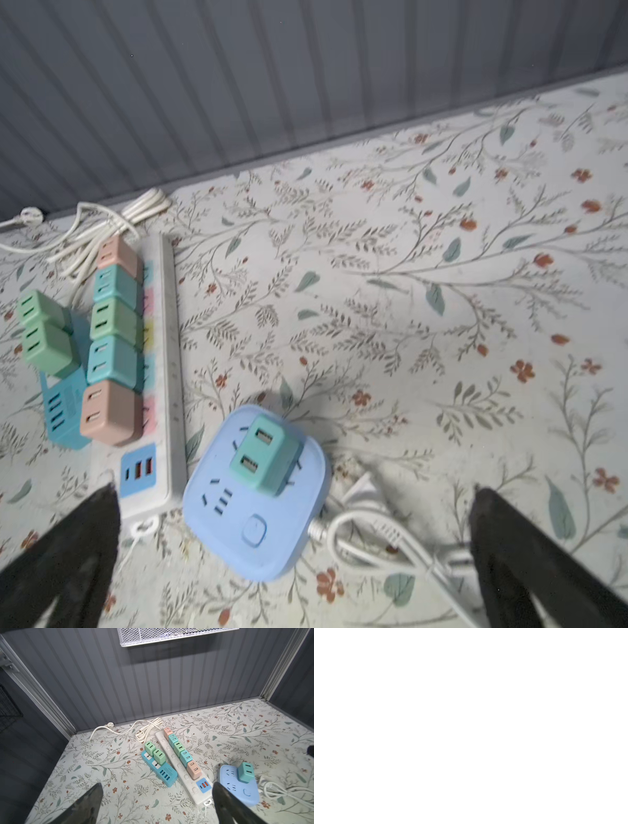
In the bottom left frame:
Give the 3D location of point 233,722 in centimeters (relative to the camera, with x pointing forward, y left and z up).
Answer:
(54.7, -37.8, 1.6)

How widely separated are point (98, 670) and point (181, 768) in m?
0.514

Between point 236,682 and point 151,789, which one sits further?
point 236,682

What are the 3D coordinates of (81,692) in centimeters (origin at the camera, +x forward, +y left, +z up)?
(53.7, 36.8, 15.1)

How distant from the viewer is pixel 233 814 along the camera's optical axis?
0.223 ft

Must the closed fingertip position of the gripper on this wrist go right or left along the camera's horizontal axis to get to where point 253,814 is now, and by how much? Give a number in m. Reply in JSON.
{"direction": "right", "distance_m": 0.054}

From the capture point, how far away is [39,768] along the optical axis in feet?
1.513

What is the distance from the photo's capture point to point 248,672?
595mm

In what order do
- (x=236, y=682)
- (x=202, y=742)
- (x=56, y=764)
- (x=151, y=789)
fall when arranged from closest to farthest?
(x=151, y=789), (x=202, y=742), (x=56, y=764), (x=236, y=682)

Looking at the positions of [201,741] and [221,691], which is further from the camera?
[221,691]

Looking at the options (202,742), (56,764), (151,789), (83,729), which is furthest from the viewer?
(83,729)

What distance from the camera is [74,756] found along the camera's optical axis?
51.7 centimetres

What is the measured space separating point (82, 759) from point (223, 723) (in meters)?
0.689

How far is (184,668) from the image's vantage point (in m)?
0.535

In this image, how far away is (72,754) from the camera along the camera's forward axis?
1.719 feet

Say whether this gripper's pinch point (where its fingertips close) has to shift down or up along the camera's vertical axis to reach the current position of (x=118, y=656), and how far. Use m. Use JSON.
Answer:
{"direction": "up", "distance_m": 0.326}

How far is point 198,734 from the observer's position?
52.1cm

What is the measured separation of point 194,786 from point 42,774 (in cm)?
61.7

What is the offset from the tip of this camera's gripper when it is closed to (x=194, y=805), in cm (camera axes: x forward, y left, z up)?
(23.3, -11.1, -16.9)

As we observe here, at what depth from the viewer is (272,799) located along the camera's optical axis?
1.044 ft

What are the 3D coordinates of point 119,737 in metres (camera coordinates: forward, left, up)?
(0.568, 0.195, -0.056)

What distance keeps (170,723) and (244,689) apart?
49.7 cm

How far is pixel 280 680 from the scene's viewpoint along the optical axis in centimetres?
61.1

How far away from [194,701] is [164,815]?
551 mm

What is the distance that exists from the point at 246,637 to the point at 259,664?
0.586 feet

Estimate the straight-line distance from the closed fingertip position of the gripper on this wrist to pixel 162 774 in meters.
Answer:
0.308

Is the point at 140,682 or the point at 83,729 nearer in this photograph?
the point at 140,682
